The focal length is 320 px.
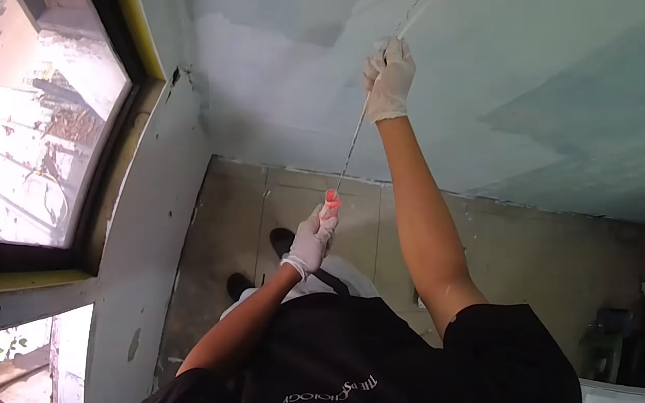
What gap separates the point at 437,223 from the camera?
1.412 ft

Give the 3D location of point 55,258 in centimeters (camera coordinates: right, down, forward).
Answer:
(-55.1, 13.1, 47.5)

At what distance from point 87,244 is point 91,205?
0.284 feet

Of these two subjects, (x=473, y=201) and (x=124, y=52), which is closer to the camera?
(x=124, y=52)

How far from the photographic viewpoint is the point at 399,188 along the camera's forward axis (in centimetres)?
45.5

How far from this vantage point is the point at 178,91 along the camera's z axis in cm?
77.1

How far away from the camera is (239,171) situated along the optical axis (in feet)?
4.92

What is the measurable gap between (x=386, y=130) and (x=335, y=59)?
33.2 centimetres

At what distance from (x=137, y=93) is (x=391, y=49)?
1.942 ft

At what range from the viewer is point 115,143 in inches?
24.18

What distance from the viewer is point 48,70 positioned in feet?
3.73

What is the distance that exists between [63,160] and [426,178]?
2041mm

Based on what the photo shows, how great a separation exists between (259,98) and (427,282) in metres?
0.73

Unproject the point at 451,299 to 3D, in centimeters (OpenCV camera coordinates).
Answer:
(15.9, 12.4, 35.6)

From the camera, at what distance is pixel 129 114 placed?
634 mm

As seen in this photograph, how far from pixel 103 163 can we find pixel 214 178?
2.824ft

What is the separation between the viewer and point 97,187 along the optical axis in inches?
22.94

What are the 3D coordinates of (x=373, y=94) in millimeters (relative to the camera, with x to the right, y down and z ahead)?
(75, -155, 440)

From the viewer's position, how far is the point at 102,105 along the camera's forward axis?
41.96 inches
